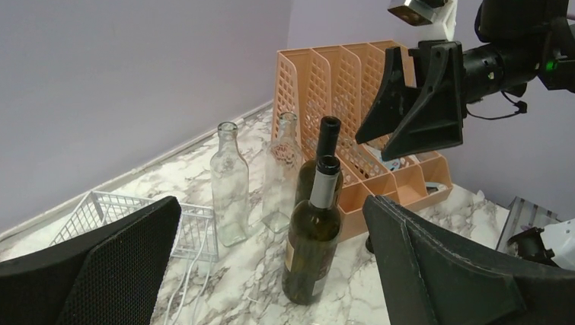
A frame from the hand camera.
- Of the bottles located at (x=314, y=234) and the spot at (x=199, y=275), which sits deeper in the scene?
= spot at (x=199, y=275)
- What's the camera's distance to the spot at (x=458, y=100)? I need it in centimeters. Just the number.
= 32.4
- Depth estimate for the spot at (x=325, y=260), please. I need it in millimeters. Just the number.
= 475
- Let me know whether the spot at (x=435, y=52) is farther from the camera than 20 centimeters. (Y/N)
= Y
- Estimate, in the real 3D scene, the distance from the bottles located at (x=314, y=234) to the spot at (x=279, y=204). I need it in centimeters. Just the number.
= 20.5
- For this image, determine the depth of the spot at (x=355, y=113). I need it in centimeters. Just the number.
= 77.4
